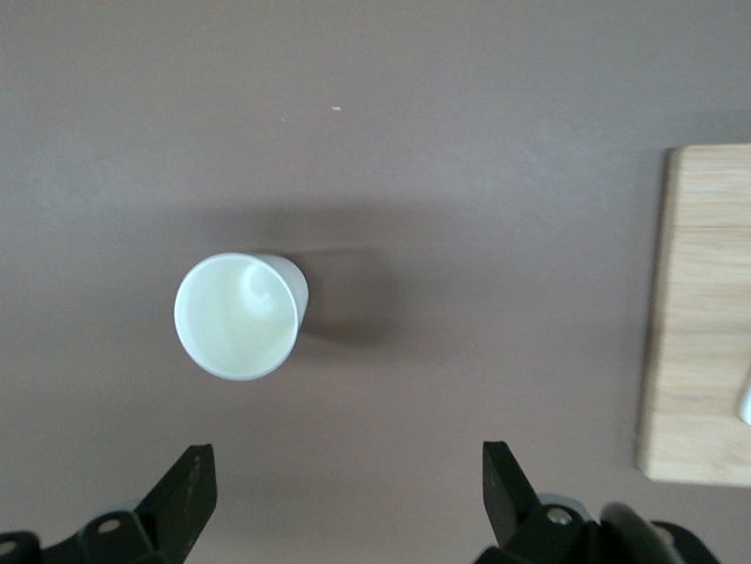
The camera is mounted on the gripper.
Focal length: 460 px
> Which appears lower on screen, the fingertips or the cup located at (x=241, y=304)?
the fingertips
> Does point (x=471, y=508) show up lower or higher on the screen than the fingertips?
lower
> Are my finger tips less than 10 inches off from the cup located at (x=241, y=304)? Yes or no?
yes
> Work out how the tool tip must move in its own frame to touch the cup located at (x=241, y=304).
left by 3.5 inches, up by 0.9 inches and forward by 7.1 inches
